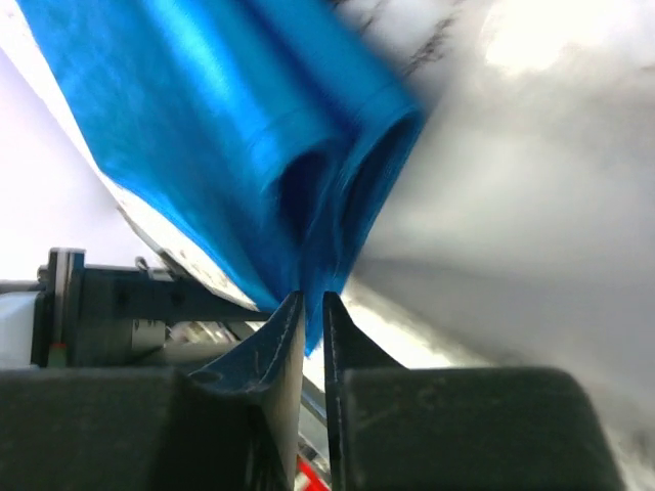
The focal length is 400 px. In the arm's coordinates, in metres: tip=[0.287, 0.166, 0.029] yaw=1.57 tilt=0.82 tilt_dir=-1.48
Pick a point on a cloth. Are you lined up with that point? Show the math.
Cloth: pixel (247, 117)
Going straight down, the gripper lands at: (322, 293)
Gap right in the picture ≈ -0.012 m
Gap up in the picture ≈ 0.076 m
Picture right, in the arm's axes = (cos(yaw), sin(yaw)) = (cos(1.57), sin(1.57)) = (0.001, 1.000)
Picture up, in the arm's axes = (-sin(yaw), cos(yaw)) = (-1.000, 0.001)
Move = gap right · picture right + gap up · picture up = -0.012 · (0.001, 1.000) + 0.076 · (-1.000, 0.001) = (-0.076, -0.012) m
Goal = tip + move = (0.287, 0.166) + (-0.076, -0.012) = (0.211, 0.154) m
Length of the move = √((-0.076)² + (-0.012)²) = 0.077 m
Lined up (within 0.02 m)? 0.077 ≥ 0.02, so no
